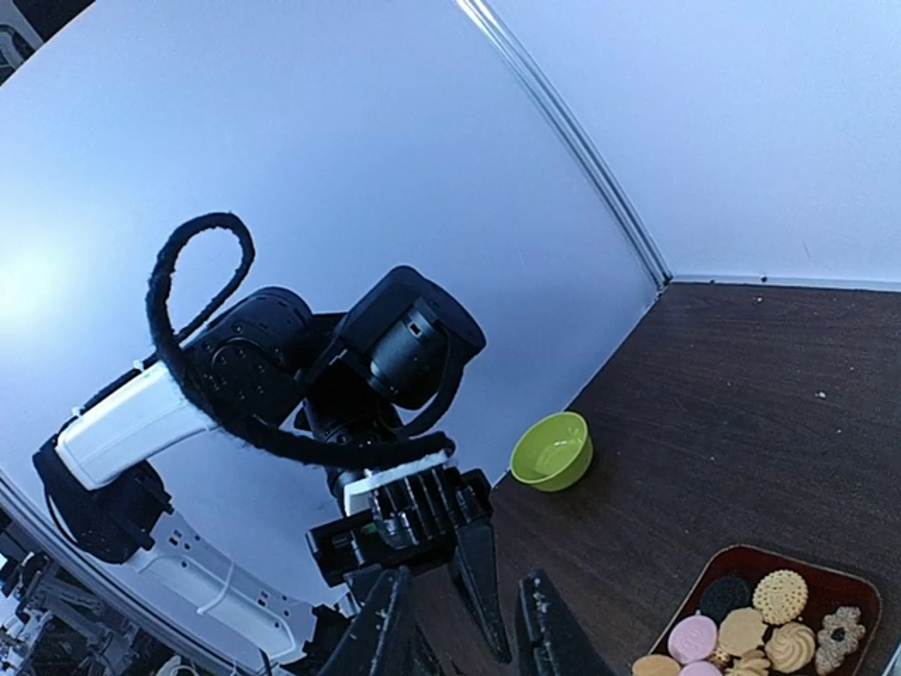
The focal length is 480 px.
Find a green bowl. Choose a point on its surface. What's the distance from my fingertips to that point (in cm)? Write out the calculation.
Where the fingertips would meet: pixel (465, 589), depth ≈ 9.2 cm
Green bowl: pixel (552, 457), depth ≈ 62.1 cm
Forward = object depth - fingertip depth = 62.1 - 9.2 = 52.9 cm
Right of the fingertips ≈ 12.5 cm
Down from the fingertips ≈ 11.1 cm
Distance = √(forward² + right² + down²) = √(52.9² + 12.5² + 11.1²) = 55.5 cm
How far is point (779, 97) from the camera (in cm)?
41.3
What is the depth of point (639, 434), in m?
0.563
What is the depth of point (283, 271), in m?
0.592
